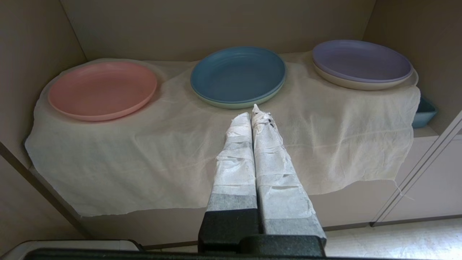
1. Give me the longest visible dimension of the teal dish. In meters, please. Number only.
0.057
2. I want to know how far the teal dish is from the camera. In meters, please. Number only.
0.460
